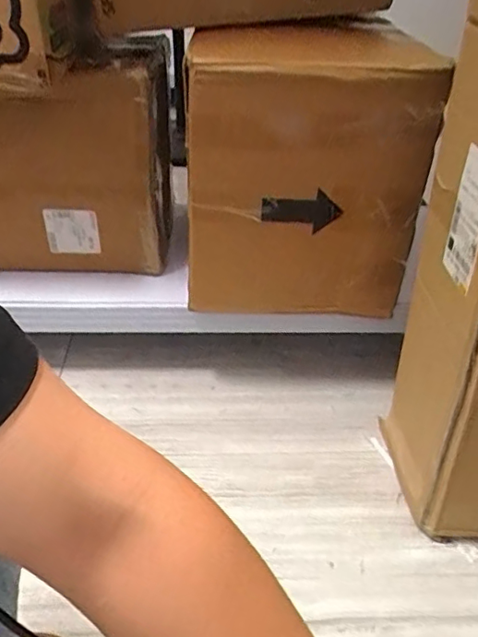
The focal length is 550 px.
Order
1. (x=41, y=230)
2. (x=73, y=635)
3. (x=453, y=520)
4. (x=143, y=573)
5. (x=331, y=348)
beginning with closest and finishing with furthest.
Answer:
(x=143, y=573) → (x=73, y=635) → (x=453, y=520) → (x=41, y=230) → (x=331, y=348)

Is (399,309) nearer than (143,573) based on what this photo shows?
No

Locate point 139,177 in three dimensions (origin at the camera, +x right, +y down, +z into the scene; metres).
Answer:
(-0.144, -0.205, 0.813)

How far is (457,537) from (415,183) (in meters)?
0.446

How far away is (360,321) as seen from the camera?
2.722ft

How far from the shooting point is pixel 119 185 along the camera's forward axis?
32.08 inches

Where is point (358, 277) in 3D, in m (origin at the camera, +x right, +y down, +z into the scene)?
(0.169, -0.058, 0.786)

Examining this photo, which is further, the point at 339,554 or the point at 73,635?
the point at 339,554

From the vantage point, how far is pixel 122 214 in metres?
0.837

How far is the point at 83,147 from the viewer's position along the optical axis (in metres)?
0.797

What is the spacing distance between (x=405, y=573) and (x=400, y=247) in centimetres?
41.8

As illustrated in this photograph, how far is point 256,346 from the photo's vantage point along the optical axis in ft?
3.131

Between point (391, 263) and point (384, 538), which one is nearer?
point (384, 538)

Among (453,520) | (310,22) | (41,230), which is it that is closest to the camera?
(453,520)

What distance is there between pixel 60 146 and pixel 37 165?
0.155 feet

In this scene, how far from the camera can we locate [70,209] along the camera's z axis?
83.6cm

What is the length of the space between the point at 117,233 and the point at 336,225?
1.115 ft

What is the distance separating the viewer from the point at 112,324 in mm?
866

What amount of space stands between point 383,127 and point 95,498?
1.879 feet

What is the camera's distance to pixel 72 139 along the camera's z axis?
0.795 metres

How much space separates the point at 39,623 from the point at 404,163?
2.184ft

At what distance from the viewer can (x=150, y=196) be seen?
0.834m

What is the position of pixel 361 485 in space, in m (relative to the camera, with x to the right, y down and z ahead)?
(0.165, 0.225, 0.740)
